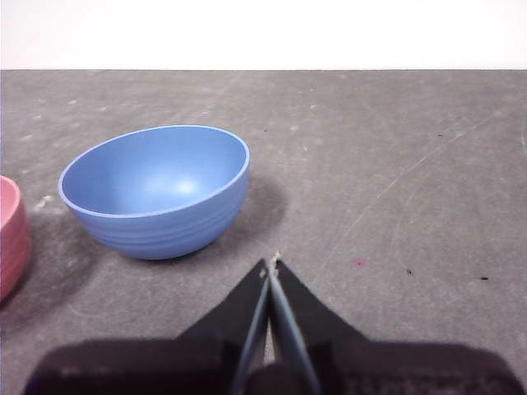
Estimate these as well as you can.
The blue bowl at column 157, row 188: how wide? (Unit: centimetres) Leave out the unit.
12.6
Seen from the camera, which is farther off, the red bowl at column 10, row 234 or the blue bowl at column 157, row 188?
blue bowl
